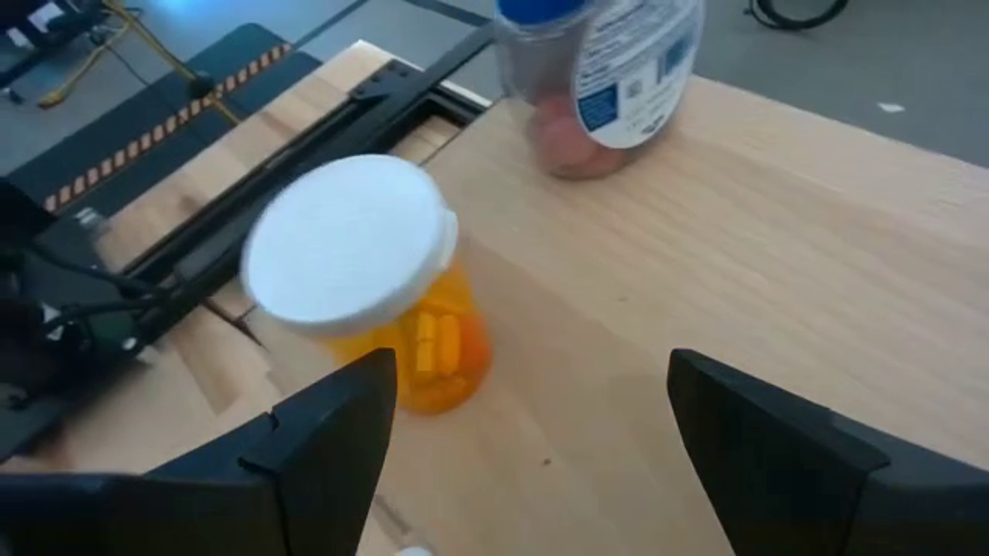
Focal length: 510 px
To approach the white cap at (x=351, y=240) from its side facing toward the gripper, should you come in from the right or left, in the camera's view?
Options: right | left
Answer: right
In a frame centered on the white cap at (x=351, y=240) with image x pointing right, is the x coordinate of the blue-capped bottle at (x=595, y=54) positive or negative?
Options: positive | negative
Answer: positive
